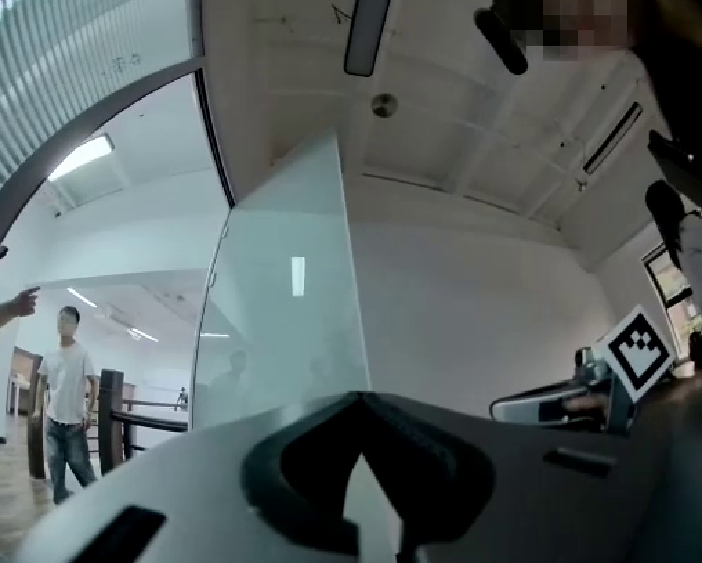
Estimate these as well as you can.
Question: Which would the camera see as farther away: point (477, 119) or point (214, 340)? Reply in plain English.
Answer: Point (477, 119) is further away.

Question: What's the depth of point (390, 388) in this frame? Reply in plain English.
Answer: Approximately 113 centimetres.

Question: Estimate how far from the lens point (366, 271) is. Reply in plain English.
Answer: Maybe 152 centimetres.

